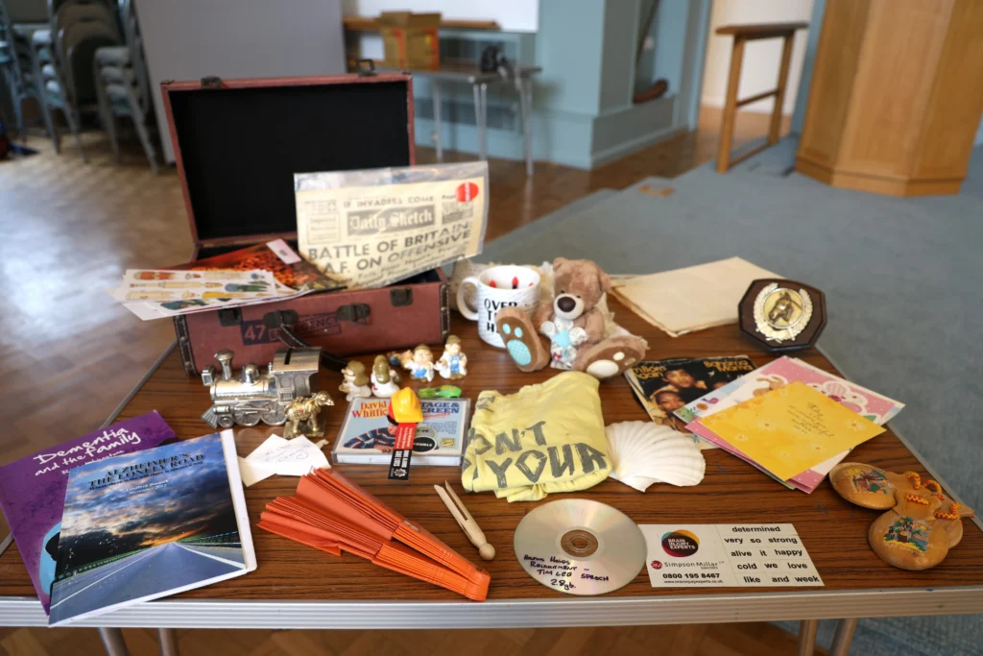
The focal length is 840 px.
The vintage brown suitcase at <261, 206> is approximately 322 millimeters in width.
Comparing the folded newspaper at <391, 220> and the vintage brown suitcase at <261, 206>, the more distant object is the vintage brown suitcase.
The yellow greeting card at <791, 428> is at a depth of 879 millimeters.
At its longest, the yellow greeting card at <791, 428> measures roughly 188 millimeters.
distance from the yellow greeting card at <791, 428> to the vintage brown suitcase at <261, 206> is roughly 786 millimeters
